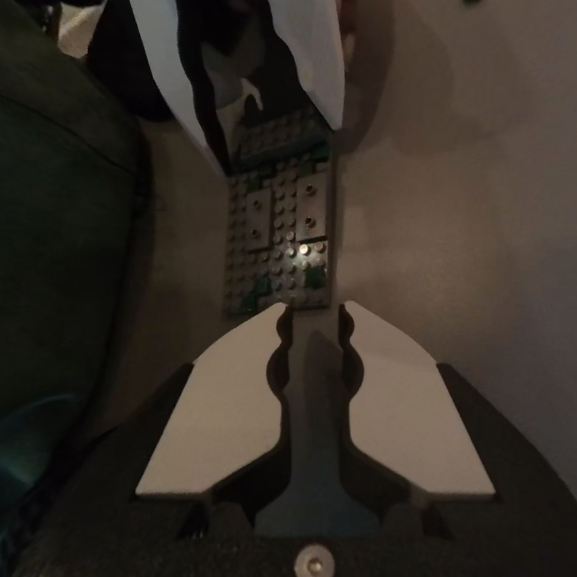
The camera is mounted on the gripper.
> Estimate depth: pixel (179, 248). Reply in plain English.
9.2 inches from the camera.
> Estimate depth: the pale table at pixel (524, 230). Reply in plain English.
4.9 inches from the camera.
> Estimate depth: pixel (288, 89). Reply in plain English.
8.5 inches from the camera.
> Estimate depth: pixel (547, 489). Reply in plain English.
2.2 inches from the camera.
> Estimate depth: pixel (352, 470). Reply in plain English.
2.6 inches from the camera.
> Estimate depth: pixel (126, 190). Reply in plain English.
10.0 inches from the camera.
